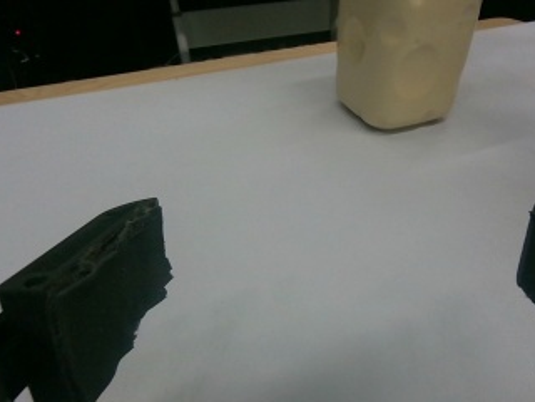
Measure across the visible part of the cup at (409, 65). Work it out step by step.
True size ≈ 9.8 cm
Opposite edges: (336, 65), (463, 65)
Size in the image = 463 − 336 = 127 px
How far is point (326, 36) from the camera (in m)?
1.784
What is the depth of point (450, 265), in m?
0.189
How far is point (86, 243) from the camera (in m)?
0.068
